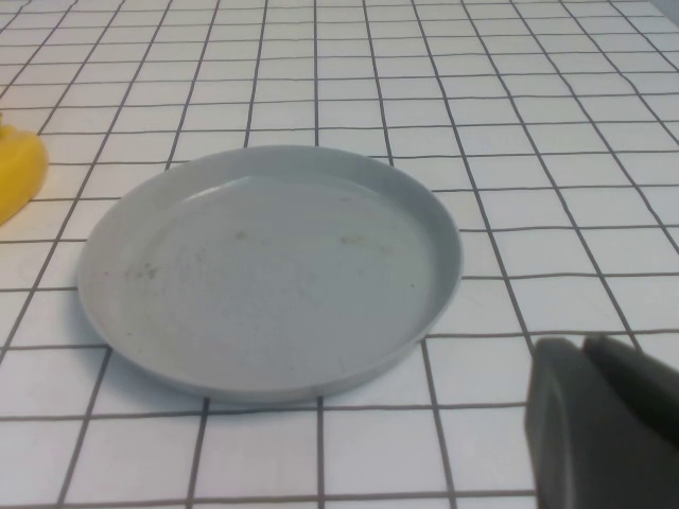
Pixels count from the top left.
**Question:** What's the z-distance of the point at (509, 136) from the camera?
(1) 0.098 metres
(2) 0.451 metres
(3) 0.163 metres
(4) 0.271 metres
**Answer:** (2) 0.451 metres

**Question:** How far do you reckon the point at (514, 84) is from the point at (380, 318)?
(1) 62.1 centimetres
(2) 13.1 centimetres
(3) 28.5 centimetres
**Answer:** (3) 28.5 centimetres

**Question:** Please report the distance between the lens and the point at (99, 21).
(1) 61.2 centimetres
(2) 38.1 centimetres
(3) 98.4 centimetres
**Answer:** (1) 61.2 centimetres

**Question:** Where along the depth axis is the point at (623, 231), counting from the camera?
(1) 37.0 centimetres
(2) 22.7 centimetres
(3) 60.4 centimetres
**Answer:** (1) 37.0 centimetres

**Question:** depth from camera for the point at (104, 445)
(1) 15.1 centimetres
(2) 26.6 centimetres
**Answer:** (2) 26.6 centimetres

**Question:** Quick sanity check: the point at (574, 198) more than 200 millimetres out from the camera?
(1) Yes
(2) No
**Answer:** (1) Yes

